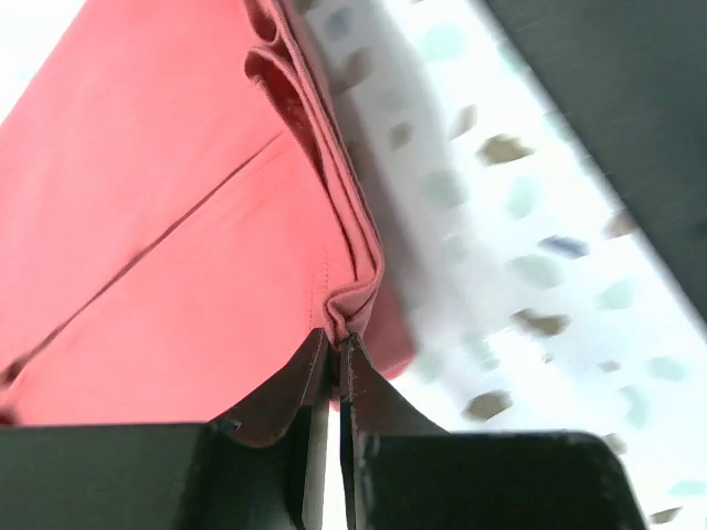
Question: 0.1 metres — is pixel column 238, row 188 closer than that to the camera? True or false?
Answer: false

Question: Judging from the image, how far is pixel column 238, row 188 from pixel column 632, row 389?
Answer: 0.197 metres

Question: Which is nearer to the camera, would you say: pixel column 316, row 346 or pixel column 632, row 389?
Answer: pixel column 316, row 346

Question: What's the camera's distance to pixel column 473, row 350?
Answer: 0.193 metres

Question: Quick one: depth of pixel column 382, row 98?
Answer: 0.184 metres

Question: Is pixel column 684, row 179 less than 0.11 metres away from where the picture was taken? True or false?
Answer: false

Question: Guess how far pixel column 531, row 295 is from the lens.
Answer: 0.179 metres

